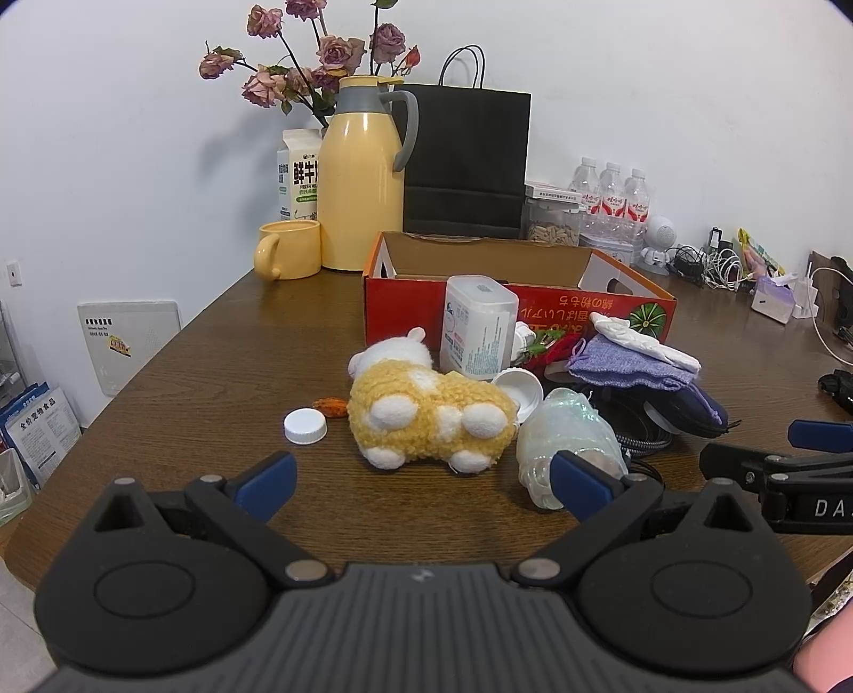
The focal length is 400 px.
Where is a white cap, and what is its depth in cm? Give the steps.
Position in the image: (303, 424)
Edges: (283, 429), (326, 423)
Span in the image = sqrt((326 - 283)^2 + (429 - 423)^2) = 43 px
Real span ≈ 2.9 cm
Depth = focal length * real span / span in the image = 400 * 2.9 / 43 = 27.0 cm
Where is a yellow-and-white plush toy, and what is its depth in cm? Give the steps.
Position in the image: (410, 412)
Edges: (350, 396), (514, 403)
Span in the image = sqrt((514 - 350)^2 + (403 - 396)^2) = 164 px
Real span ≈ 9.6 cm
Depth = focal length * real span / span in the image = 400 * 9.6 / 164 = 23.4 cm
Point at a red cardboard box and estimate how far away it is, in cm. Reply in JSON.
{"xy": [561, 292], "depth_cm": 35.2}
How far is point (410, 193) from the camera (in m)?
0.685
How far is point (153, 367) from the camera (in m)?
0.327
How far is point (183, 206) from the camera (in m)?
0.775
